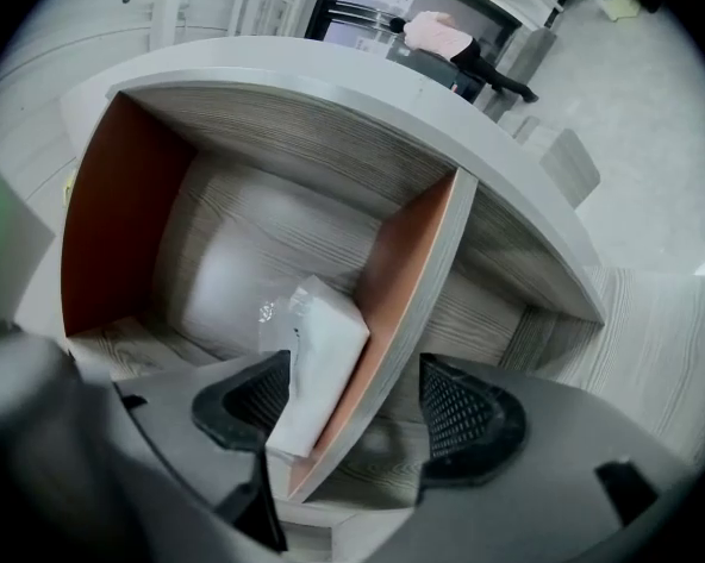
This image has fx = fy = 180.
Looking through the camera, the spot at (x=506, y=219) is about 8 cm away.
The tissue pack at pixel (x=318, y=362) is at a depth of 9 cm.
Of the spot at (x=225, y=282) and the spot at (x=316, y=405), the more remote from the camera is the spot at (x=225, y=282).
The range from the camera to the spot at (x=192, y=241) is 18 cm.
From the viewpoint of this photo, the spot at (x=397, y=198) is 12 cm away.
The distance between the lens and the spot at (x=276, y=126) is 8 cm.
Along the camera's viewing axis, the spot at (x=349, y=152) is 9 cm out.
